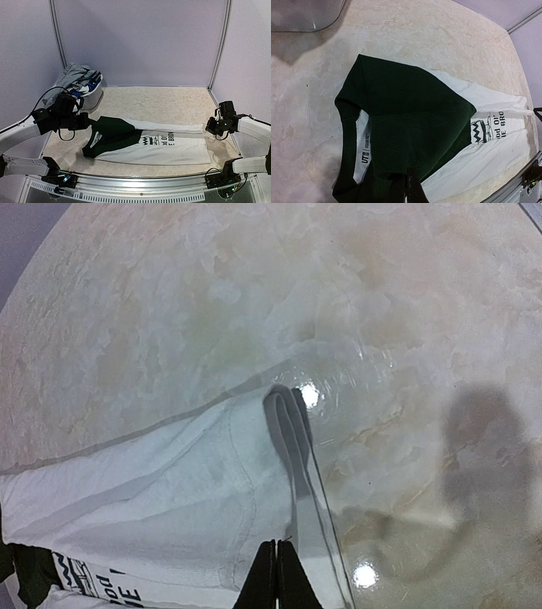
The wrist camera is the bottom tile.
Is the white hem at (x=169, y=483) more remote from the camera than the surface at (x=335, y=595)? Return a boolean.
True
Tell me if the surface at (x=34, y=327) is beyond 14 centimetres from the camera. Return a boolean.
True
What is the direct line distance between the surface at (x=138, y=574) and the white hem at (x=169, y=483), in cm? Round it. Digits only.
10
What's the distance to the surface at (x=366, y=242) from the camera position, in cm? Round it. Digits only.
14
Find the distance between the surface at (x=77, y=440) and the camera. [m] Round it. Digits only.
0.23
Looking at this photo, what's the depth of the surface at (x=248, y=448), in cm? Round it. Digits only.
16
